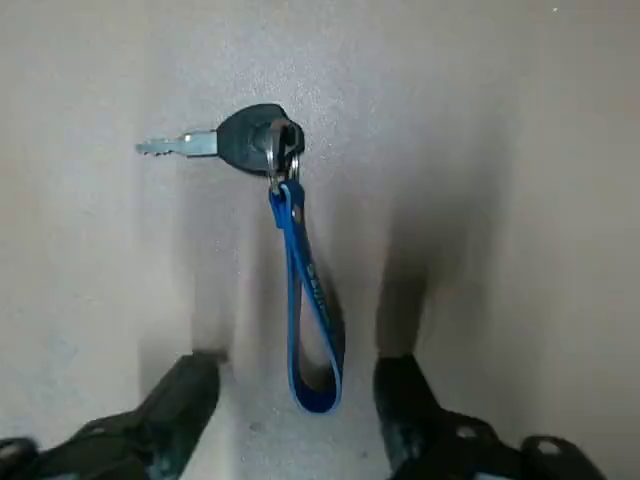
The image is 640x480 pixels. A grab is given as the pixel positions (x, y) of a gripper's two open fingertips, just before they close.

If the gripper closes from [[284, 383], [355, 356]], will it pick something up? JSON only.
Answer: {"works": false, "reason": "off_balance"}

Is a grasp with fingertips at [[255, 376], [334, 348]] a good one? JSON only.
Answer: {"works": false, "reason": "off_balance"}

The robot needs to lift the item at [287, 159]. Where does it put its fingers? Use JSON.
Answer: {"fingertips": [[245, 272], [358, 255]]}

